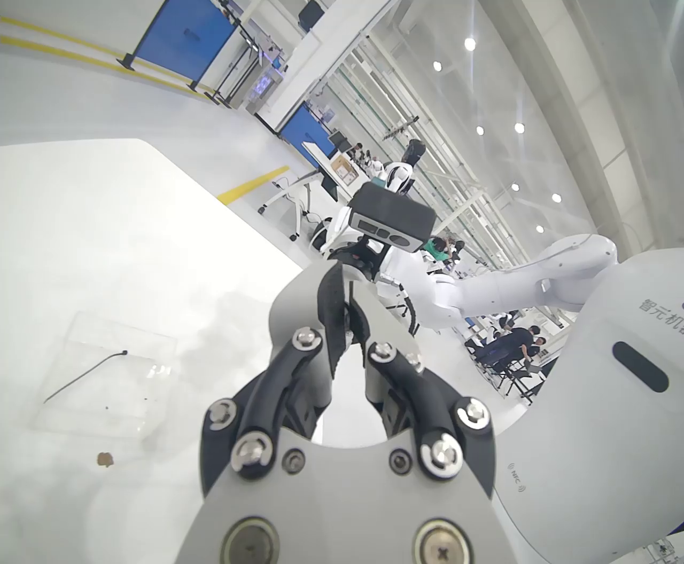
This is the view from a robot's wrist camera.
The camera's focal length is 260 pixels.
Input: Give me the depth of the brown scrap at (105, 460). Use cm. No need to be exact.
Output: 20 centimetres
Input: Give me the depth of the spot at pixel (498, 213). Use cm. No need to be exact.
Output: 570 centimetres
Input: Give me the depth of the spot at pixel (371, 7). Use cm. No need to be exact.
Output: 366 centimetres
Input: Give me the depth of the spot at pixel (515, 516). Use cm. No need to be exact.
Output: 33 centimetres
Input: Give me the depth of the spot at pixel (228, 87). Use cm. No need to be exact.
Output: 404 centimetres
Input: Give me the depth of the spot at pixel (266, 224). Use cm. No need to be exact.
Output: 251 centimetres
